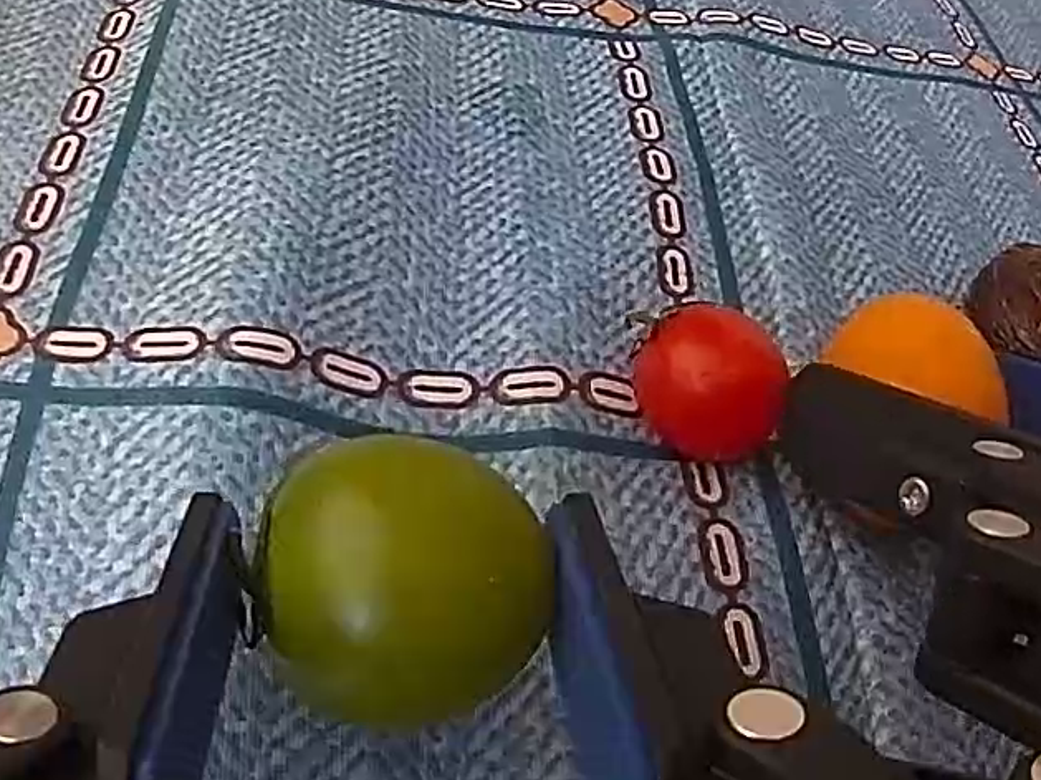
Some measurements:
Viewed from the camera, which direction does the green fruit seen at (x=399, y=563) move if it trades places with the brown wrinkled ball: right or left?
Answer:
Right
After img = np.flipud(img), which side of the green fruit seen at (x=399, y=563) is the brown wrinkled ball on, right or left?
Answer:
Right
Suppose a half-photo thumbnail must include the red tomato seen at (x=712, y=376). Which half, left or right, should it show?
Answer:
Right
Ignoring the half of the frame that the red tomato seen at (x=712, y=376) is in, which half remains to look at, right or left?
Answer:
Left
If the green fruit seen at (x=399, y=563) were moved to exactly where the red tomato seen at (x=712, y=376) is, would it look smaller in the photo?
Answer:
Yes
Sweeping a ruler's edge bottom-to-top across the picture, which object does it meet first, the red tomato seen at (x=712, y=376) or the green fruit seen at (x=399, y=563)?
Answer:
The green fruit
